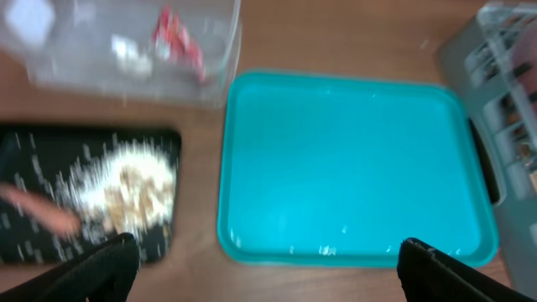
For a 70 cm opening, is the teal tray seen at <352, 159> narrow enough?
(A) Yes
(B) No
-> (A) Yes
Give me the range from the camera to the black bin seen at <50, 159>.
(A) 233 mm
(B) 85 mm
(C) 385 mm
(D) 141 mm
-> (C) 385 mm
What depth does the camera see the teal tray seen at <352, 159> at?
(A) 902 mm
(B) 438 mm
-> (B) 438 mm
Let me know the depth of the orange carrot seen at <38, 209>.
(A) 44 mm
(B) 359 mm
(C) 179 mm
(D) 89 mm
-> (B) 359 mm
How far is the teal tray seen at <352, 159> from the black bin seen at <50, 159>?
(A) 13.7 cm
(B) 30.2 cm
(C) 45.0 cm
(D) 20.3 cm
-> (C) 45.0 cm
